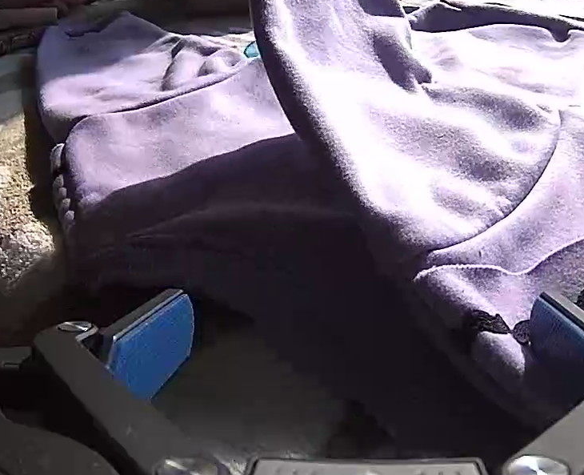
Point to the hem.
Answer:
[498,295]

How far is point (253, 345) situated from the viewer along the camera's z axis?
0.19 m

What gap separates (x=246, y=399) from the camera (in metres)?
0.17

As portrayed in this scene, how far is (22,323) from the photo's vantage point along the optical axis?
0.21 metres

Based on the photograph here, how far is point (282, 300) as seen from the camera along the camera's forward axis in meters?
0.19

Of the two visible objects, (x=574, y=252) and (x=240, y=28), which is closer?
(x=574, y=252)

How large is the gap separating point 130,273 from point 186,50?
0.26m

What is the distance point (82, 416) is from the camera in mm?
75

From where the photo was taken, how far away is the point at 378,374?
6.61 inches

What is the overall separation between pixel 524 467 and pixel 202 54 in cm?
38.1

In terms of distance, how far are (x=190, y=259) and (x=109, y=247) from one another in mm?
35

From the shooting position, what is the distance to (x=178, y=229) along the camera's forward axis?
20.6 cm

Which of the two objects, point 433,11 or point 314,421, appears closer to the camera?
point 314,421

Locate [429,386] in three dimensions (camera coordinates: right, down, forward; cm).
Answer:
(3.7, 4.2, 15.9)

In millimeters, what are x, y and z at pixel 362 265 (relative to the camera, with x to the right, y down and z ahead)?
(22, 9, 188)

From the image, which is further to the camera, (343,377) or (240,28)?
(240,28)

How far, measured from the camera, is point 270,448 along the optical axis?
0.15 metres

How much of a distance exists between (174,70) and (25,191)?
0.476ft
